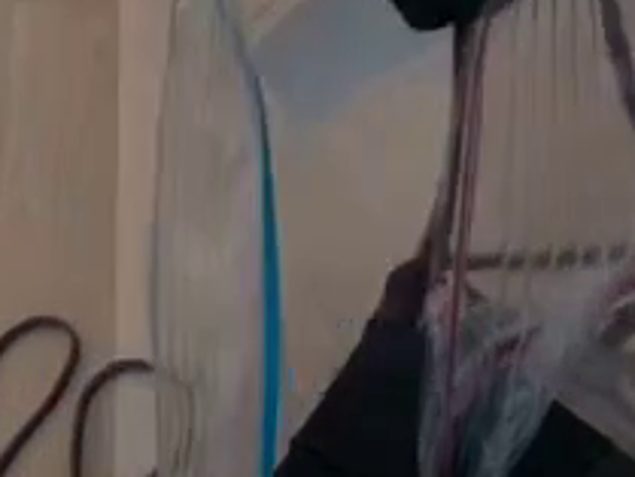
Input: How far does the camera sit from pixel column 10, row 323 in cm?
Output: 30.3 centimeters.
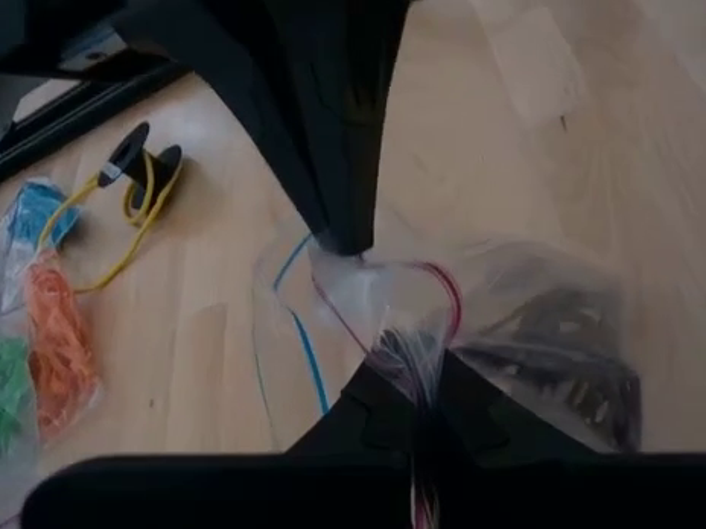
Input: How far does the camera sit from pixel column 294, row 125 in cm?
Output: 12.5 centimeters.
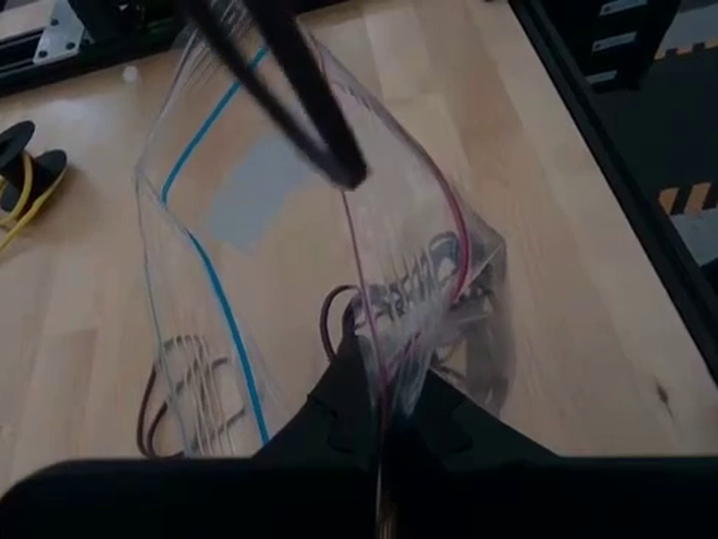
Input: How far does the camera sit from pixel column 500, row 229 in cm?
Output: 29.2 centimeters.
